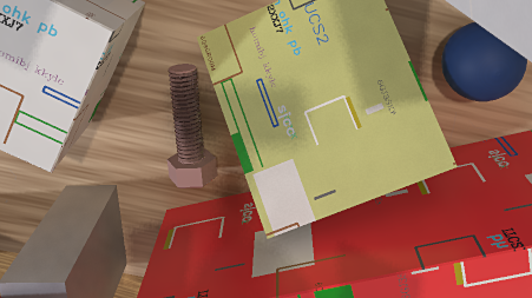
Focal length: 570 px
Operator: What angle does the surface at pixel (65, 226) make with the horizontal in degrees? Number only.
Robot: 90
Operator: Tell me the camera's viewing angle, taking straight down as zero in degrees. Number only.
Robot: 26
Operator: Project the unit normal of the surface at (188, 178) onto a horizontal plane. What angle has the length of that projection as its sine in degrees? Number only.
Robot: 0
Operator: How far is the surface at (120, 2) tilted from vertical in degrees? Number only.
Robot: 0
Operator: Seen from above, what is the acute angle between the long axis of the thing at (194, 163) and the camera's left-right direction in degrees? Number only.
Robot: 88
